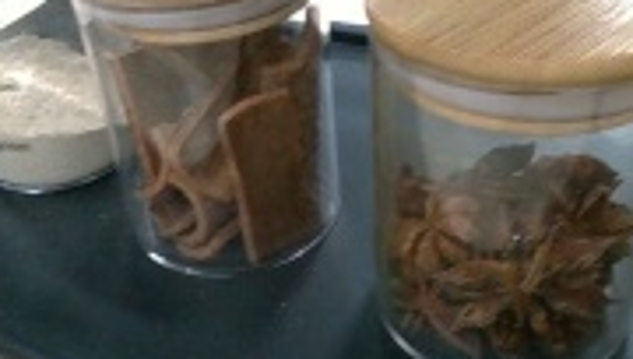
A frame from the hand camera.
Prompt: Checking: how far is the star-anise jar seen at (525, 160) from my camera right now? Round it.
Response: about 6 in

Prompt: Any idea how far the star-anise jar seen at (525, 160) is from the spot at pixel (86, 149)? Round it.
Response: about 6 in

Prompt: Give me the range from the camera to the spot at pixel (170, 343). Round it.
Response: about 8 in

Prompt: Order the spot at pixel (142, 244) and the spot at pixel (487, 117) by distance to the camera: which is closest?
Response: the spot at pixel (487, 117)

Prompt: Report the depth value at the spot at pixel (86, 149). Round it.
Response: about 10 in

Prompt: What depth does the camera see the spot at pixel (631, 153) at? Round it.
Response: about 6 in

Prompt: What distance is the spot at pixel (276, 212) from the camera at? Round it.
Response: about 8 in

Prompt: In three-dimensional space, how far apart are the spot at pixel (487, 117) and the spot at pixel (276, 212)? Round it.
Response: about 3 in

